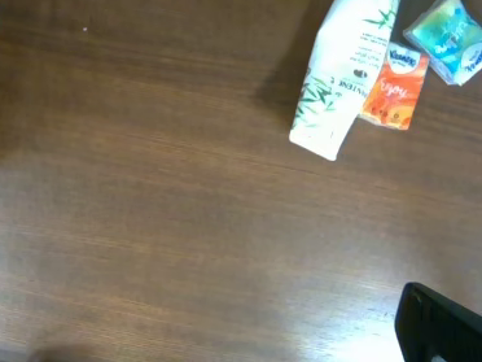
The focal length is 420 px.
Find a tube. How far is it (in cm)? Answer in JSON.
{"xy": [356, 27], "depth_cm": 38.6}
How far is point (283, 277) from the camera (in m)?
0.430
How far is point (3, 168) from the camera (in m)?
0.413
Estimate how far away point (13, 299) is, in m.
0.420
